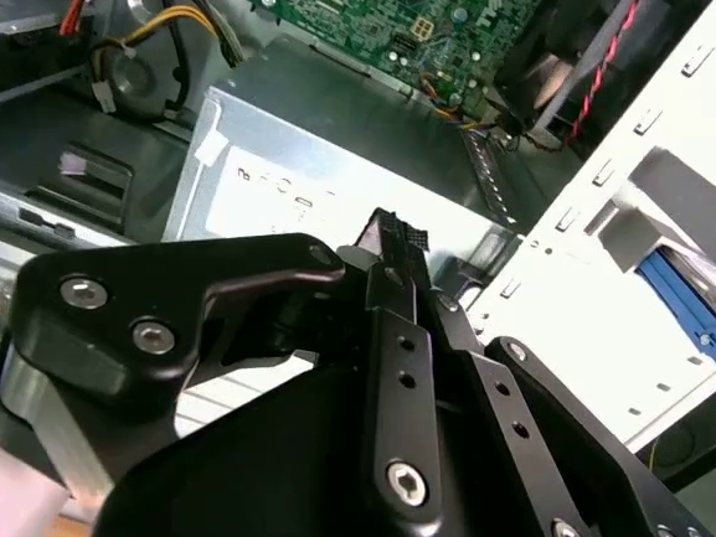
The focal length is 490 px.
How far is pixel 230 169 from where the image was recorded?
20.5 cm

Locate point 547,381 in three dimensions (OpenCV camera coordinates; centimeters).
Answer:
(4.3, 2.6, 11.0)

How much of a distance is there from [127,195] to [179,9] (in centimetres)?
12.0

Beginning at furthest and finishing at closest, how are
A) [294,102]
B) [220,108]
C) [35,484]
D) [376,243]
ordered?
[35,484]
[294,102]
[220,108]
[376,243]

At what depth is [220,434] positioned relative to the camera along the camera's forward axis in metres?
0.067

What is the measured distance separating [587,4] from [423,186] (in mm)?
97

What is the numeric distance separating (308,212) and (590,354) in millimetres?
353

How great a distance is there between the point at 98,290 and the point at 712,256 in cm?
29.9

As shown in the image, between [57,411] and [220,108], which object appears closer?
[57,411]

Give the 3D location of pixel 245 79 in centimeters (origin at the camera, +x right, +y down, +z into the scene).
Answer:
(-4.8, -8.0, 20.9)

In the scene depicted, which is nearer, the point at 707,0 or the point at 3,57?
the point at 707,0

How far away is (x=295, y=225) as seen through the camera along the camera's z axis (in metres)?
0.217

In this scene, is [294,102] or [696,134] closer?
[294,102]

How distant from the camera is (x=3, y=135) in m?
0.274

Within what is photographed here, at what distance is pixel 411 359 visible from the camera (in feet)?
0.290

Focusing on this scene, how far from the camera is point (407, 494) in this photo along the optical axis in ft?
0.202

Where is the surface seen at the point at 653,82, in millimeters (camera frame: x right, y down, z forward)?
(99, -62, 162)

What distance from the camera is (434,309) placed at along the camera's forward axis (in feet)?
0.395

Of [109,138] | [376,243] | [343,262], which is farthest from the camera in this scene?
[109,138]

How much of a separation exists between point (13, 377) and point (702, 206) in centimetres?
33.9

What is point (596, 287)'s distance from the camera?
413 millimetres

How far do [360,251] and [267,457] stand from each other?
8.0 centimetres

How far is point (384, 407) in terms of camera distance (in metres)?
0.073
